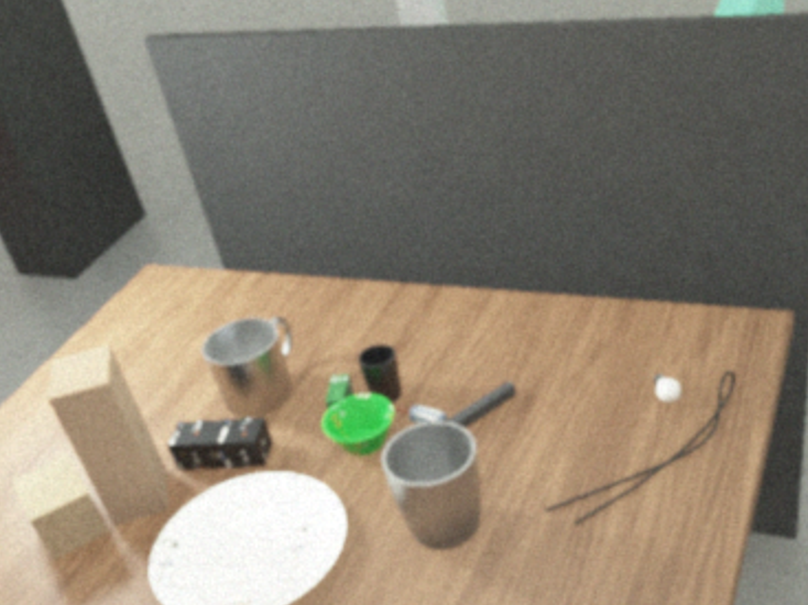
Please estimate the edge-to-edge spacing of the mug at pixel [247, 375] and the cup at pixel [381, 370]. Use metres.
0.10

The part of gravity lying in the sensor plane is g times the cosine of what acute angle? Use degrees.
32

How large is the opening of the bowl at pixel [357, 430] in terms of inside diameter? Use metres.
0.07

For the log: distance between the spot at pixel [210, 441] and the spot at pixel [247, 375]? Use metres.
0.10

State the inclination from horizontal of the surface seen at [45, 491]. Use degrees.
0

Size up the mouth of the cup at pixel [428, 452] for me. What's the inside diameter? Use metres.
0.09

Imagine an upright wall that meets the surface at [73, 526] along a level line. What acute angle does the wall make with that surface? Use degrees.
0

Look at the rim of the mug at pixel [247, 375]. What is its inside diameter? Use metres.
0.09

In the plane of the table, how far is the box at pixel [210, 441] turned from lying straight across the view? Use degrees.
9

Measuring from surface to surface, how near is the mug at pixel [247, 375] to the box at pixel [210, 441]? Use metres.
0.05

